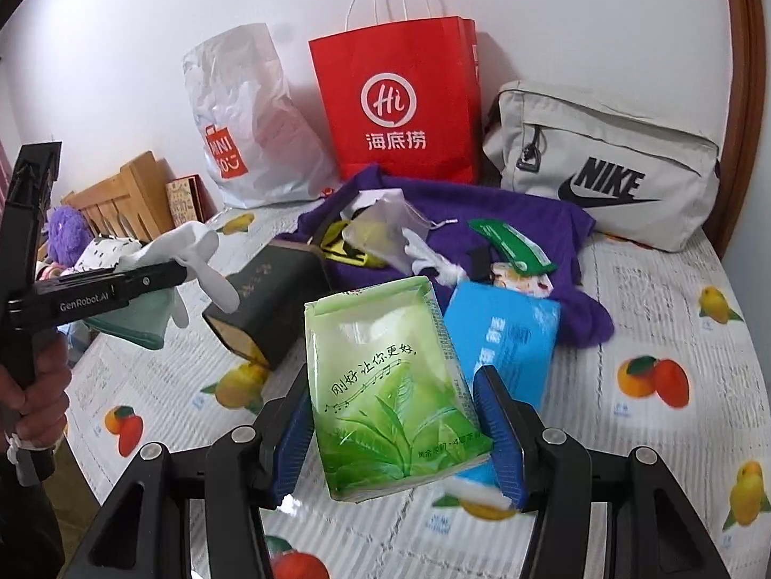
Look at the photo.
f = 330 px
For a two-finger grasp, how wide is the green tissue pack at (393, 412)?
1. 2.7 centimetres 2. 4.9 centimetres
2
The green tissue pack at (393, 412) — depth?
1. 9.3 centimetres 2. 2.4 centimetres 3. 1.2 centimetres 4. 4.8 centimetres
1
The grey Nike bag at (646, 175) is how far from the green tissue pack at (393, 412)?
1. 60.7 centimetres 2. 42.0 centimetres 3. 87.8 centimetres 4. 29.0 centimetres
2
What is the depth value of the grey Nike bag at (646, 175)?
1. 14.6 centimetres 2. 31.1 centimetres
2
